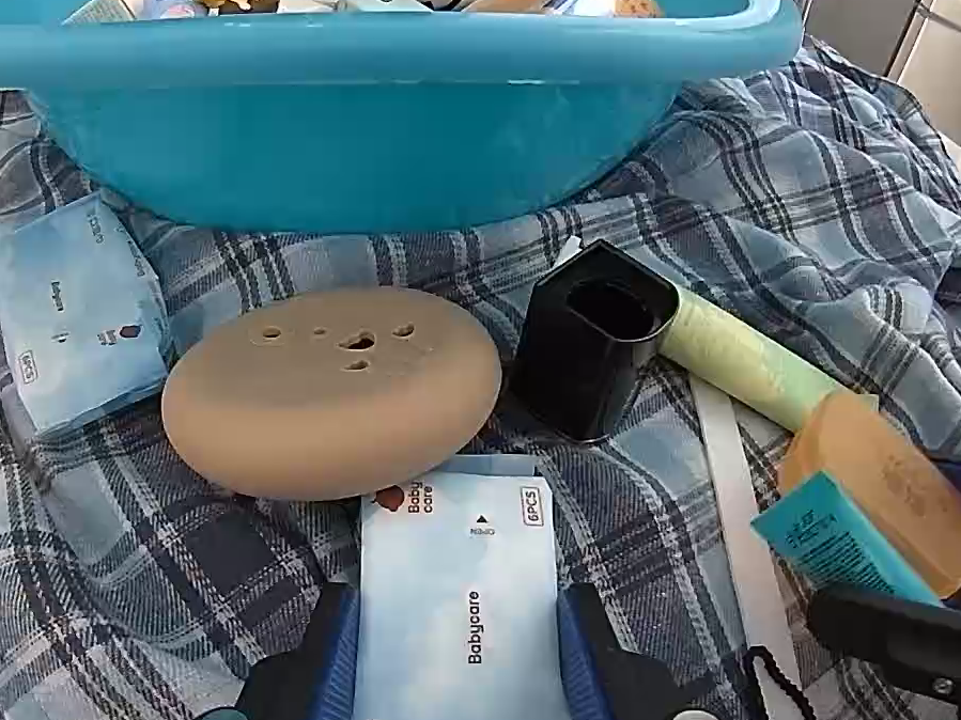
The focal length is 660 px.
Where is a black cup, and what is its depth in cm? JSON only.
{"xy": [593, 341], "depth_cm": 14.8}
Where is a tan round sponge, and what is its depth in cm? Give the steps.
Location: (331, 389)
Edges: (162, 419), (502, 371)
Size in pixels = sqrt((502 - 162)^2 + (419 - 371)^2) = 343 px
Real size: about 8.1 cm
Distance = focal length * real size / size in pixels = 660 * 8.1 / 343 = 15.6 cm
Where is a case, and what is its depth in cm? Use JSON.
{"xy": [882, 490], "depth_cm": 13.7}
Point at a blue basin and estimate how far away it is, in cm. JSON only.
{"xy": [353, 63], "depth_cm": 10.7}
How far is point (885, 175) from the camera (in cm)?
22.9
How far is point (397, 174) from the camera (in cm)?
16.7
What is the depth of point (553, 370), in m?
0.162
